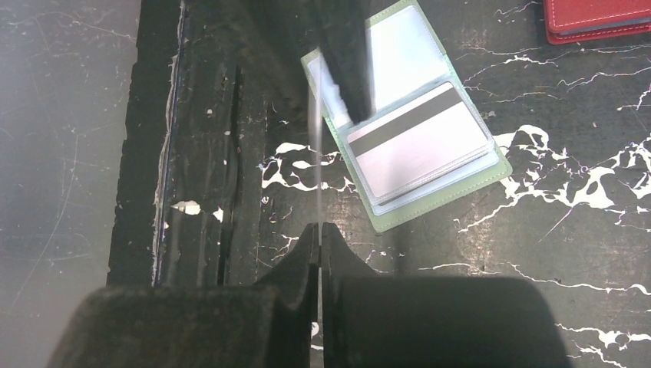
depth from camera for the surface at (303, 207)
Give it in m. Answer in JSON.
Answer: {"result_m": 0.270}
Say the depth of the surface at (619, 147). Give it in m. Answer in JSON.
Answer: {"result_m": 0.216}
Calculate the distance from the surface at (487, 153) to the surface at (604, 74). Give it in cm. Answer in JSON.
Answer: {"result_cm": 9.5}
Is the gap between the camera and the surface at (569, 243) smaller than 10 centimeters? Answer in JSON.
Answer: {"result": false}
